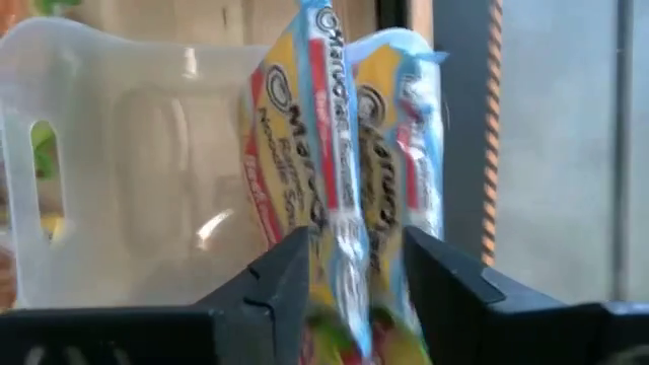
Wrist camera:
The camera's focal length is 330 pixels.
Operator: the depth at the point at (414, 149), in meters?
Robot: approx. 0.134 m
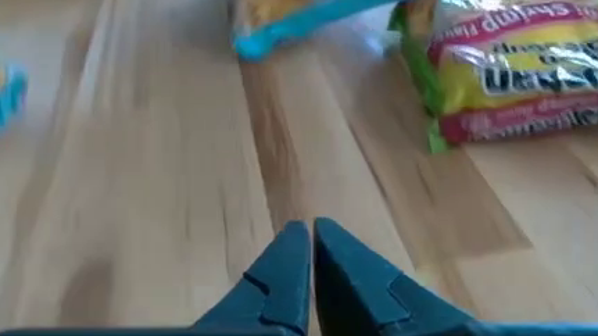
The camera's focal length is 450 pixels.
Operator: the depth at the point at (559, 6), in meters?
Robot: approx. 0.218 m
